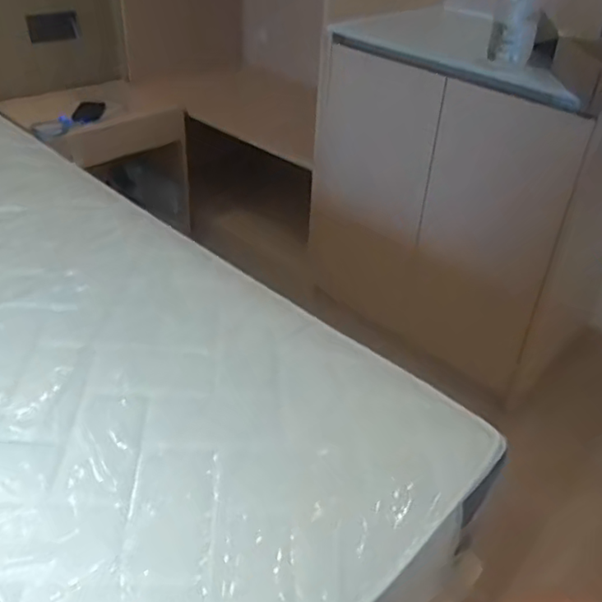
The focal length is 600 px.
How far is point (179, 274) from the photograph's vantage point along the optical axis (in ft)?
4.123

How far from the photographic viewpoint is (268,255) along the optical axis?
2.106m

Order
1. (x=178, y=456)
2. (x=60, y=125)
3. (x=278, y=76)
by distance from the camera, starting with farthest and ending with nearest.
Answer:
1. (x=278, y=76)
2. (x=60, y=125)
3. (x=178, y=456)

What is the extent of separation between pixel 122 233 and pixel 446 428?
820 millimetres

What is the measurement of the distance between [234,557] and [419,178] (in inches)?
41.44

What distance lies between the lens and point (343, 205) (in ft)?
5.734

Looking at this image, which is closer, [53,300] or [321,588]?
[321,588]

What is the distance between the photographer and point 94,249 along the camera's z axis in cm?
130.8

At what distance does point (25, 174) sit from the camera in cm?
150.3

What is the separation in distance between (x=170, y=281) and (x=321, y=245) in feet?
2.418

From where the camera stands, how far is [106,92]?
1950 millimetres

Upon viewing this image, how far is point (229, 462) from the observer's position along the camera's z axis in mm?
896

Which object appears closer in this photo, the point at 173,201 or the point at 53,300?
the point at 53,300

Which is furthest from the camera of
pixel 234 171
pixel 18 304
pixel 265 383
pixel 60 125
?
pixel 234 171

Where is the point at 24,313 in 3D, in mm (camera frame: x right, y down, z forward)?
(-493, 21, 1106)

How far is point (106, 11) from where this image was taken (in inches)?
74.18

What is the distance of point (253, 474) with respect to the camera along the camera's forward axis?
0.882m

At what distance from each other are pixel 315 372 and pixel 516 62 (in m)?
0.786

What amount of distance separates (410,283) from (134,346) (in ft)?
2.917

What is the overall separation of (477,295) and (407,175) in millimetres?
368

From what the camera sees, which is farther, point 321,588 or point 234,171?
point 234,171

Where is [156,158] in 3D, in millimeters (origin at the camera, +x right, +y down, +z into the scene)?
(-502, -499, 2110)

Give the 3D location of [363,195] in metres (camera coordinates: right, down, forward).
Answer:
(0.179, -0.300, 1.687)
